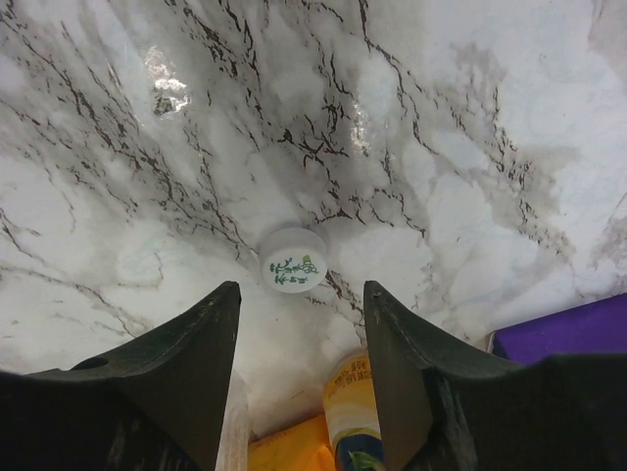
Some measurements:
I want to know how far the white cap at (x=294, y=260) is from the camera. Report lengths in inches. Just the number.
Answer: 6.4
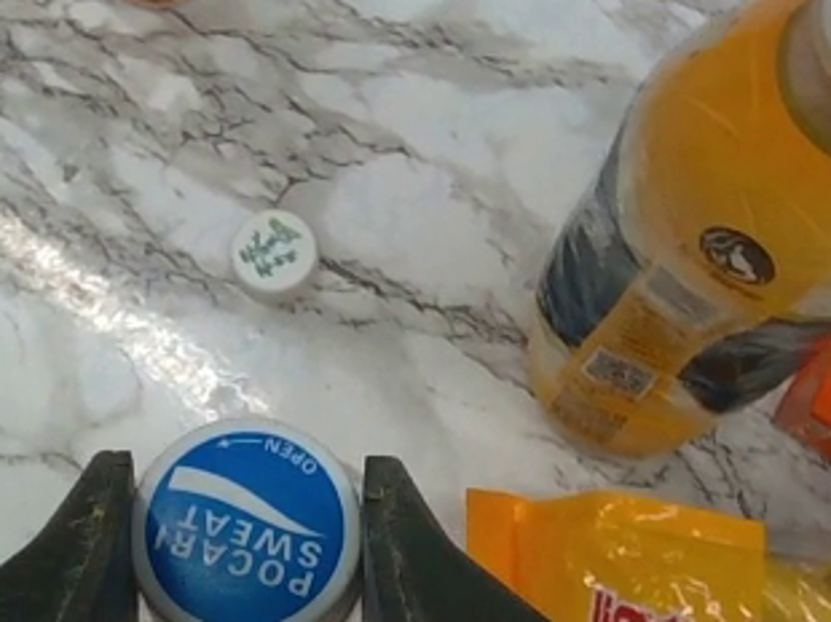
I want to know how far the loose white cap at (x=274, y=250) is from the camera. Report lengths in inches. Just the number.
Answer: 13.8
